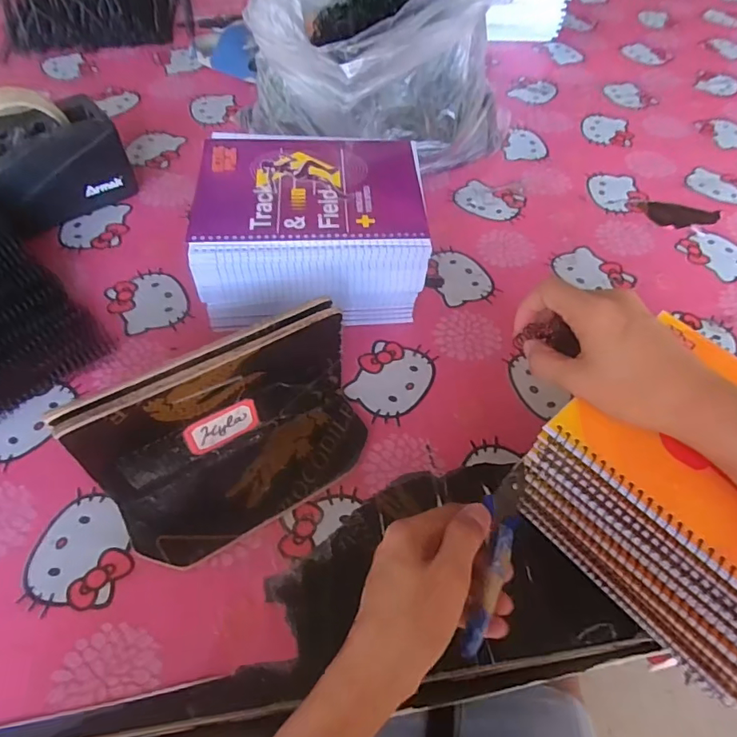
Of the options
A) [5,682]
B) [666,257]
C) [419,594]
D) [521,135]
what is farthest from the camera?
[521,135]

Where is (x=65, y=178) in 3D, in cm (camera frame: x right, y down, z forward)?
(-33.2, -20.8, 56.0)

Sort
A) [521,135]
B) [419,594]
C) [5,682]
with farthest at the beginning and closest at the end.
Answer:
[521,135] > [5,682] > [419,594]

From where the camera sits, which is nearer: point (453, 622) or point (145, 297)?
point (453, 622)

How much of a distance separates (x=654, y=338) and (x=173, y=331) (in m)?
0.42

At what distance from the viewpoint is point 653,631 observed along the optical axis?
1.160 feet

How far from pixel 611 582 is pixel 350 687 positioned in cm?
21.0

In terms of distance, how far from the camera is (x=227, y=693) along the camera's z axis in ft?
1.10

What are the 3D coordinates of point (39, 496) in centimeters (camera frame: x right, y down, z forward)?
(-25.9, 10.1, 40.2)

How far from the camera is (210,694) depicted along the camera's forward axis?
332mm

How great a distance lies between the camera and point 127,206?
619 millimetres

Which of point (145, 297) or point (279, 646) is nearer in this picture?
point (279, 646)

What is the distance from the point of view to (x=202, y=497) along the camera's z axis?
40.0 centimetres

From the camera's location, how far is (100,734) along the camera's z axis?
32.1cm

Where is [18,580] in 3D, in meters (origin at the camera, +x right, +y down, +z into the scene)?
(-0.250, 0.152, 0.365)

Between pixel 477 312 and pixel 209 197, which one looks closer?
pixel 209 197

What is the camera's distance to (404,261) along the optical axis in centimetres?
43.9

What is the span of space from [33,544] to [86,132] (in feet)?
1.41

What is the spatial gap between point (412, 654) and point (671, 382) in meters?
0.21

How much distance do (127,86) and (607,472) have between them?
86.9cm

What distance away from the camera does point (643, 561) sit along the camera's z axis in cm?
32.8

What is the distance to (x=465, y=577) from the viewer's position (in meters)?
0.29

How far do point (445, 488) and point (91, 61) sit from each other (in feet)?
2.90
